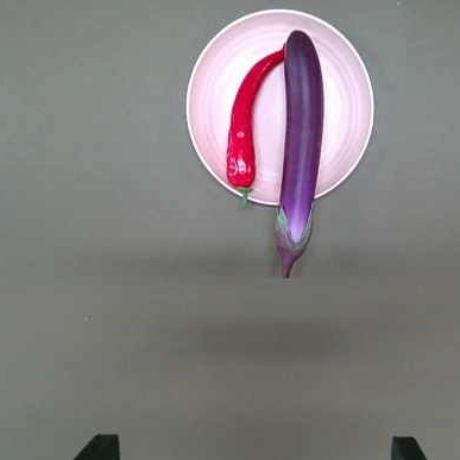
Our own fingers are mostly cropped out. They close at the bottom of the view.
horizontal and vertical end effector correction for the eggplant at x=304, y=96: 2.7 cm right and 20.5 cm up.
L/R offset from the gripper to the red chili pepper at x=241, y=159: 3.7 cm left.
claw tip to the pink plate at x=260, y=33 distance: 44.4 cm.
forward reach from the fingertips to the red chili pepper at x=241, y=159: 33.6 cm.
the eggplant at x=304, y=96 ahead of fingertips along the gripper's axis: 29.9 cm.
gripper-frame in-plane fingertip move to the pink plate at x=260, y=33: 1.7 cm left and 28.3 cm up.
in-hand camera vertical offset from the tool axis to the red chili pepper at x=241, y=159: 15.1 cm up.
